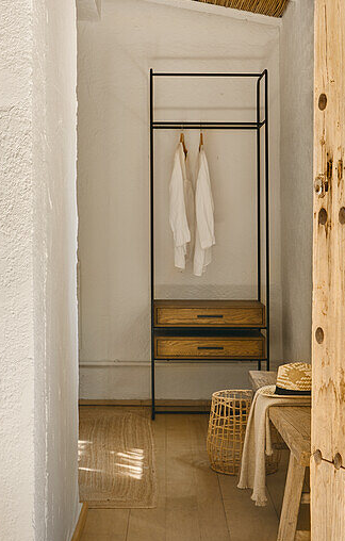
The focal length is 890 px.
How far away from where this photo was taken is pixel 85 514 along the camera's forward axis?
12.5 feet

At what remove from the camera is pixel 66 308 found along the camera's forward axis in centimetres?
332

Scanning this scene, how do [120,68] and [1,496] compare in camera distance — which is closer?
[1,496]

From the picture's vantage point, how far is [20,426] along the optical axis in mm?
2496

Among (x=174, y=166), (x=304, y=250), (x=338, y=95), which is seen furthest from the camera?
(x=174, y=166)

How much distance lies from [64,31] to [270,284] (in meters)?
3.11

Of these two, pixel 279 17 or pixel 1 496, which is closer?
pixel 1 496

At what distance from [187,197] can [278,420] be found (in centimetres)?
288

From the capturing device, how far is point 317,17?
2.22 meters

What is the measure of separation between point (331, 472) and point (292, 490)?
0.93 metres

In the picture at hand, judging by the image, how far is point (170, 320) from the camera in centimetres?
554

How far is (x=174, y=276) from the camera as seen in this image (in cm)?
605

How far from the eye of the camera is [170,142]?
6.02m

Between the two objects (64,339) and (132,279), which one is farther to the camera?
(132,279)

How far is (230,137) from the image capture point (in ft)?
19.7

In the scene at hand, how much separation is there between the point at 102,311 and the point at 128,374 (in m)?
0.46

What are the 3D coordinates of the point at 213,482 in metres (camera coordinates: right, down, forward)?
(0.20, 1.03, 4.35)

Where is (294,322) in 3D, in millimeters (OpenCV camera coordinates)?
(719, 305, 5352)

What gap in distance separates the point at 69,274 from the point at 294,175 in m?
2.27

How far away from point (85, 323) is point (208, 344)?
3.23ft

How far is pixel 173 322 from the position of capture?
5.54 m

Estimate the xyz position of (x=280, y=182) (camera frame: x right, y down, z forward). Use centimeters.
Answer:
(72, -59, 600)

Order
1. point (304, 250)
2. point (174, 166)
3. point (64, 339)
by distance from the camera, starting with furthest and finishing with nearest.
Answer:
point (174, 166)
point (304, 250)
point (64, 339)
